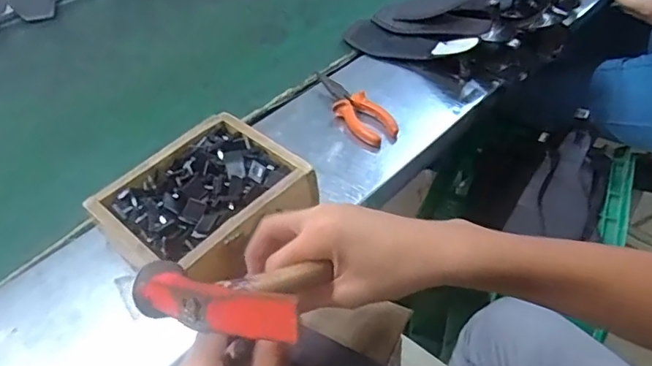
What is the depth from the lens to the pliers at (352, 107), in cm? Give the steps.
Opposite edges: (316, 74), (397, 138)
Actual size across the line of sight ≈ 13.5 cm
Size in the image = √((397 - 316)² + (138 - 74)²) = 103 px
Focal length ≈ 510 px
Depth = focal length × actual size / size in the image = 510 × 13.5 / 103 = 66.8 cm
